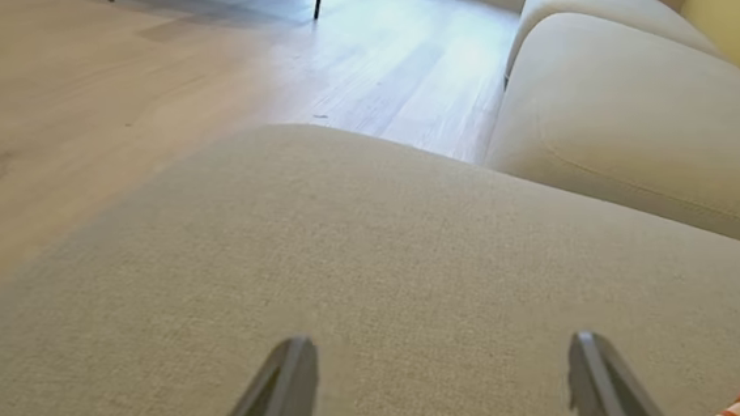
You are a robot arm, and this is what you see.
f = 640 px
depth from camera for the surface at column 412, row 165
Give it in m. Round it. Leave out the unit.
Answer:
0.49
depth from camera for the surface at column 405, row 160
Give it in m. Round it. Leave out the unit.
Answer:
0.50
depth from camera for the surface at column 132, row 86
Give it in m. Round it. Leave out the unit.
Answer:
1.52
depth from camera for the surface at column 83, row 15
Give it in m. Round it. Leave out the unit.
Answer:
1.89
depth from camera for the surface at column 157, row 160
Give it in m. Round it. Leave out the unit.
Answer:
1.24
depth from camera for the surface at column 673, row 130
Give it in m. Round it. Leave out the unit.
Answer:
0.78
